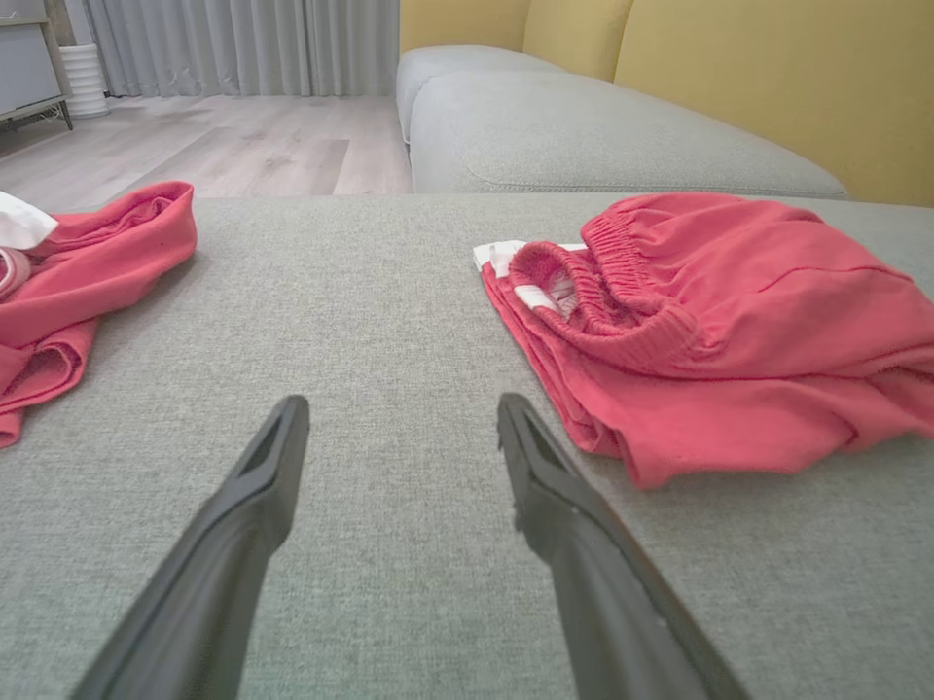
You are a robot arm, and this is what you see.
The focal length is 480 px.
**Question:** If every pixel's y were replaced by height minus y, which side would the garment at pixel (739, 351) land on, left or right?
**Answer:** right

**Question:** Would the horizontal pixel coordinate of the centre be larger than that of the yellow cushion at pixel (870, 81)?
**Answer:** no

